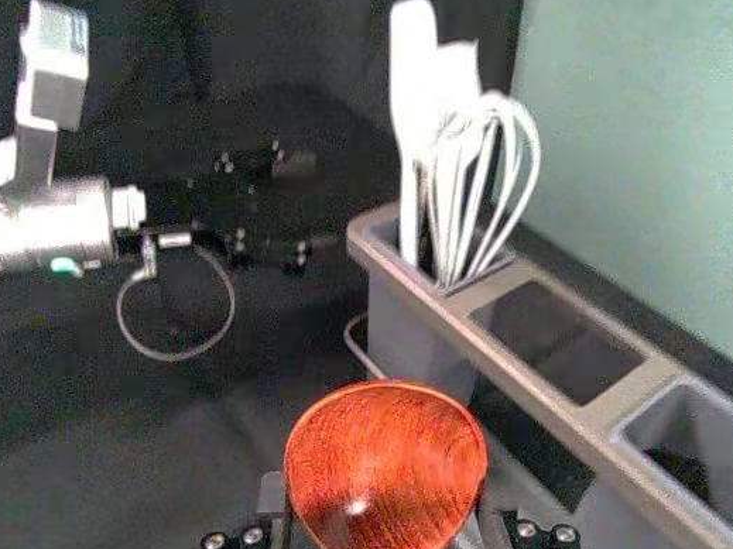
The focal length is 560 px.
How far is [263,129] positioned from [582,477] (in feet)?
1.861

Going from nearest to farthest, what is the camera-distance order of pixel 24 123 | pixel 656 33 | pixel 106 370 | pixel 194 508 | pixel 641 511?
pixel 641 511, pixel 24 123, pixel 194 508, pixel 106 370, pixel 656 33

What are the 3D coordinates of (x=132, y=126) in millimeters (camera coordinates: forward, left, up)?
(732, 313, 198)

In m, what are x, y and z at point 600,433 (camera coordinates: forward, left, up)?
(0.200, -0.084, -0.057)

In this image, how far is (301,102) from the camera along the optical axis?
0.797 meters

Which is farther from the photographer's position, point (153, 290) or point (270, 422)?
point (153, 290)

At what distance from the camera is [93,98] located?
2.312ft

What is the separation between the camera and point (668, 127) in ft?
2.377

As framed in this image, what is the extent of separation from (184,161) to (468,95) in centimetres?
50.6

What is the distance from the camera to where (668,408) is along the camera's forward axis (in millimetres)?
226

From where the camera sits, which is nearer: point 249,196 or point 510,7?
point 249,196

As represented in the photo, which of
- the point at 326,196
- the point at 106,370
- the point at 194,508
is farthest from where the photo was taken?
the point at 326,196

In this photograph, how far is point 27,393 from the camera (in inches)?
15.71

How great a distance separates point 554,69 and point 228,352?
66.2 centimetres

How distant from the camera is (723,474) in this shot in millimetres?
219

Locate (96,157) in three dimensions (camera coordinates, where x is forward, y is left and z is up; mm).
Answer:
(678, 335, 146)

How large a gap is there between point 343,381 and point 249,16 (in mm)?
565

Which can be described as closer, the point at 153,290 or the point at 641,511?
the point at 641,511

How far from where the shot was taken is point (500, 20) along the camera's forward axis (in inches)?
32.00

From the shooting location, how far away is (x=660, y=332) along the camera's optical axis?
0.469m

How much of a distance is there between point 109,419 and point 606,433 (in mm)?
330

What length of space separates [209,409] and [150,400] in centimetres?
4.6

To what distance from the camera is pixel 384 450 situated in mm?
171
